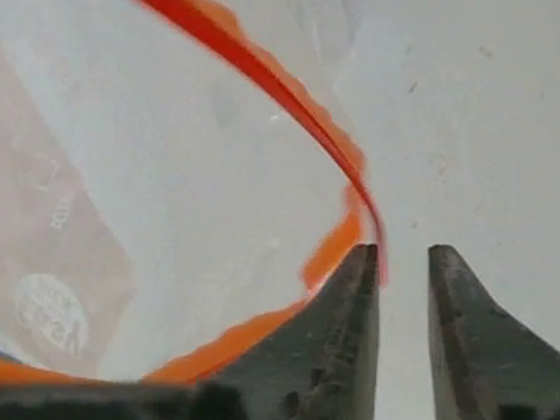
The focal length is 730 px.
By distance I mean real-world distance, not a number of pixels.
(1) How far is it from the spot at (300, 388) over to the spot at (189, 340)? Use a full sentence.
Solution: As the crow flies, the spot at (300, 388) to the spot at (189, 340) is 337 millimeters.
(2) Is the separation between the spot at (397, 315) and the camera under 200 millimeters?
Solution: no
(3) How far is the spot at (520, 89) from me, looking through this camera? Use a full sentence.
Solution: The distance between the lens and the spot at (520, 89) is 301 millimeters.
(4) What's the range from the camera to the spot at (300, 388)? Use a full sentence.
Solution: By my estimate, the spot at (300, 388) is 78 millimeters from the camera.
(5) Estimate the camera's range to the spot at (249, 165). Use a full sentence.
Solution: The spot at (249, 165) lies at roughly 377 millimeters from the camera.
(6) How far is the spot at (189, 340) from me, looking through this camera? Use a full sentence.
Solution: The camera is separated from the spot at (189, 340) by 407 millimeters.
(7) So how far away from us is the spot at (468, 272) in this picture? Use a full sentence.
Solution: Along the camera's viewing axis, the spot at (468, 272) is 121 millimeters out.
